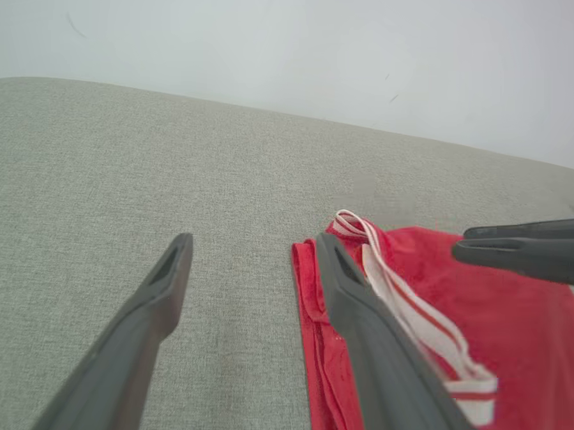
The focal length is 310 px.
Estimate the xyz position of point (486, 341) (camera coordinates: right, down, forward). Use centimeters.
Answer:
(13.0, 8.3, 21.8)

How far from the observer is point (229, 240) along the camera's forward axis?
228 millimetres

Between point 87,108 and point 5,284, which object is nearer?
point 5,284

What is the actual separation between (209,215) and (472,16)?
564mm

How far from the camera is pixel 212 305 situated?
192 mm

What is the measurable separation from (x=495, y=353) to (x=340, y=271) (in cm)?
18.7

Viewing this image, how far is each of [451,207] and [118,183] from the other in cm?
32.0

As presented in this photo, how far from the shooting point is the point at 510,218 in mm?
359

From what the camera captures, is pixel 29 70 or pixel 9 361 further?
pixel 29 70

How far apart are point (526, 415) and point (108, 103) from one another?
0.440 metres

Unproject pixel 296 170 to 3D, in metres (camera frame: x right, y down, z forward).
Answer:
(0.008, -0.044, 0.310)

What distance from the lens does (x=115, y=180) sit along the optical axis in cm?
23.9

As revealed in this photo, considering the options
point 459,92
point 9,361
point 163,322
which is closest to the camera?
point 163,322

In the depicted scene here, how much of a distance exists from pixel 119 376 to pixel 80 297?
145 mm

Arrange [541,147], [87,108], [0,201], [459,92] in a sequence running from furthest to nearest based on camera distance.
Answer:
[541,147] → [459,92] → [87,108] → [0,201]

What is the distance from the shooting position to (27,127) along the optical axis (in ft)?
0.868

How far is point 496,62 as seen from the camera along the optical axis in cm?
58.6

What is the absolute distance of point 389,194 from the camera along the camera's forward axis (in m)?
0.322

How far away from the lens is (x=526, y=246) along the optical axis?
0.469 ft

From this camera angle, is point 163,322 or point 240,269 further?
point 240,269

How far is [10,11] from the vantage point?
1.340 feet

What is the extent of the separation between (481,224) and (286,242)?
0.213 meters

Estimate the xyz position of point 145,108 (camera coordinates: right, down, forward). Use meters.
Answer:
(-0.162, -0.122, 0.336)
